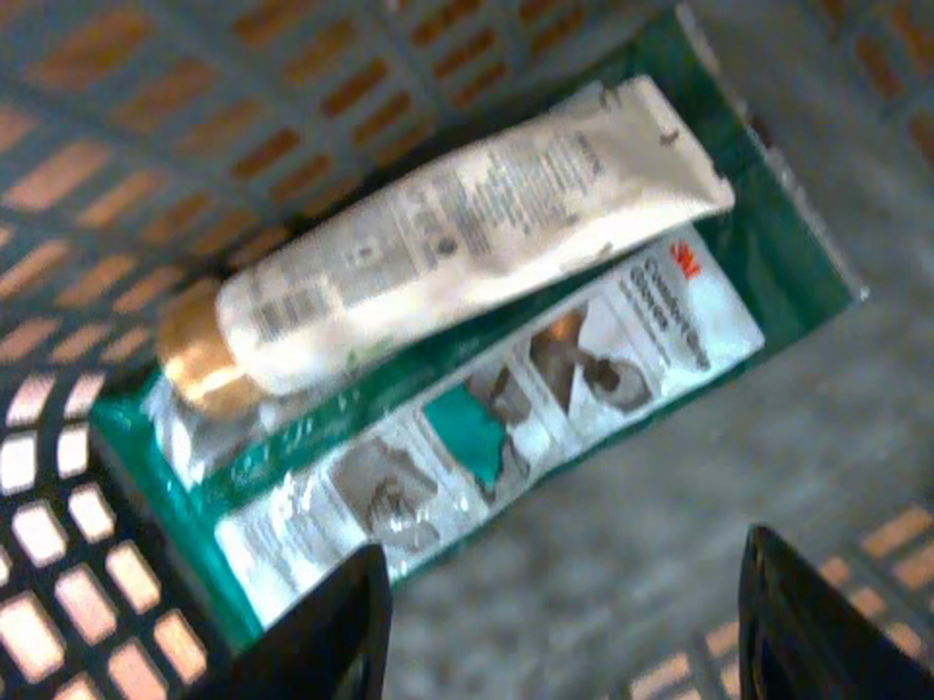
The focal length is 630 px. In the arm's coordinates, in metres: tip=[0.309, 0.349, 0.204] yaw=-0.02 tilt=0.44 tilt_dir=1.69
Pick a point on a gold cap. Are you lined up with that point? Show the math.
Gold cap: at (205, 352)
Spot straight below the gripper: (574, 427)
Offset right in the picture ≈ -0.132 m
Offset up in the picture ≈ 0.029 m
Picture right, in the arm's axes = (cos(yaw), sin(yaw)) = (cos(-0.02), sin(-0.02)) = (1.000, -0.020)
Picture up, in the arm's axes = (-sin(yaw), cos(yaw)) = (0.020, 1.000)
Move = offset right × picture right + offset up × picture up = -0.132 × (1.000, -0.020) + 0.029 × (0.020, 1.000) = (-0.131, 0.032) m
New position = tip + move = (0.309, 0.349) + (-0.131, 0.032) = (0.178, 0.381) m
Distance to move = √((-0.131)² + 0.032²) = 0.135 m
Lined up (within 0.02 m)? 0.135 ≥ 0.02, so no
